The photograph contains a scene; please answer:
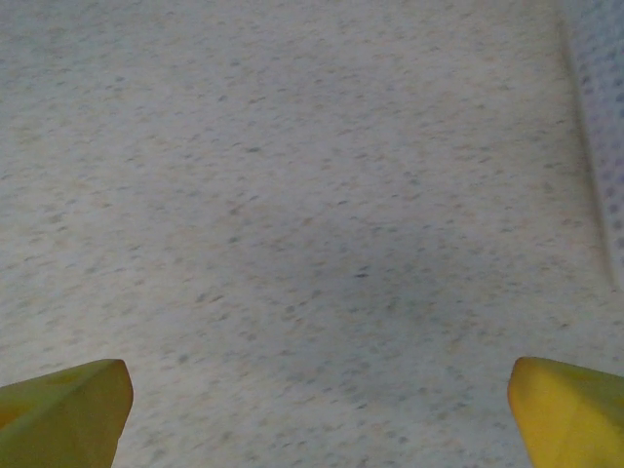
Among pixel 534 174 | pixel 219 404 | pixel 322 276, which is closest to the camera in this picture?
pixel 219 404

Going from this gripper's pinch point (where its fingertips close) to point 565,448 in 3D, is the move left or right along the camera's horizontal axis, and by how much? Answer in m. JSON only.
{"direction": "right", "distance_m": 0.049}

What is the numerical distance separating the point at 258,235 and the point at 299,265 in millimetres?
29

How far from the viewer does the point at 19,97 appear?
0.808 feet

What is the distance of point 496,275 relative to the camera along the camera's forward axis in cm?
21.3

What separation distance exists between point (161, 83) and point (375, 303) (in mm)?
201

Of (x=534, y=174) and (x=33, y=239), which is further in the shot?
(x=534, y=174)

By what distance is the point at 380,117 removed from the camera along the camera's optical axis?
0.826 ft

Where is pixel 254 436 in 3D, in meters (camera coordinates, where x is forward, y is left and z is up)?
(0.177, 0.027, -0.093)

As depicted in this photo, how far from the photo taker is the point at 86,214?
0.710 ft

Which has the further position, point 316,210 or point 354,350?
point 316,210

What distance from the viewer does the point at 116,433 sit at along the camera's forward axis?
0.09 m

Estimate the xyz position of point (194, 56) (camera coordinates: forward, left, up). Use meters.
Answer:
(0.266, 0.084, 0.128)

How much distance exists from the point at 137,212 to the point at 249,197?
6.4 centimetres

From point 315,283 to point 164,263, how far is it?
0.08 meters

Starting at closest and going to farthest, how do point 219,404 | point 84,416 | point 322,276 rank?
1. point 84,416
2. point 219,404
3. point 322,276

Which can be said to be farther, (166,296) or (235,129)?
(235,129)

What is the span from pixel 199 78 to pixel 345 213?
0.14 m

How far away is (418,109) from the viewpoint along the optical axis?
0.26m

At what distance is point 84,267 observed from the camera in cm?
20.4

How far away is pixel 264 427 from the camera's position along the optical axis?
0.18 meters

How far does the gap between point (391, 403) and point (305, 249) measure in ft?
0.30

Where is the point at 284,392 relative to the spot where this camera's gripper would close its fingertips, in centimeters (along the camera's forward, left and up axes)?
(9.2, 1.6, -4.0)

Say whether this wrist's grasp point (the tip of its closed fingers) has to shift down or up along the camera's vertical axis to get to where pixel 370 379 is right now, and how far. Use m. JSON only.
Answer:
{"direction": "down", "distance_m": 0.036}

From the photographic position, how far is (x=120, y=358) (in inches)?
7.38

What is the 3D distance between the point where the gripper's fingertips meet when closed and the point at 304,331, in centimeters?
10.5

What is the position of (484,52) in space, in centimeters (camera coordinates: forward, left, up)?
(27.9, -12.6, 13.7)
